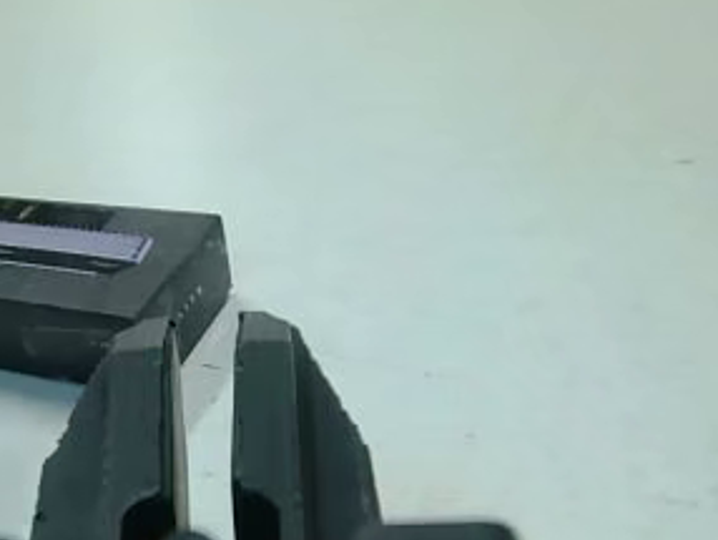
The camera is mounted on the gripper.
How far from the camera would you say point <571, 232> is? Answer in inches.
Approximately 10.0 in.

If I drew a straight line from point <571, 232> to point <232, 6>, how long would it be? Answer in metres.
The distance is about 0.376 m.

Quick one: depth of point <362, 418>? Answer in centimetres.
It's 17.9 cm away.

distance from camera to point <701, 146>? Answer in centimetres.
It's roughly 30.4 cm from the lens.

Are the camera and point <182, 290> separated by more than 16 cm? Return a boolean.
true

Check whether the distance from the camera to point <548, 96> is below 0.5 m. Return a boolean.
true

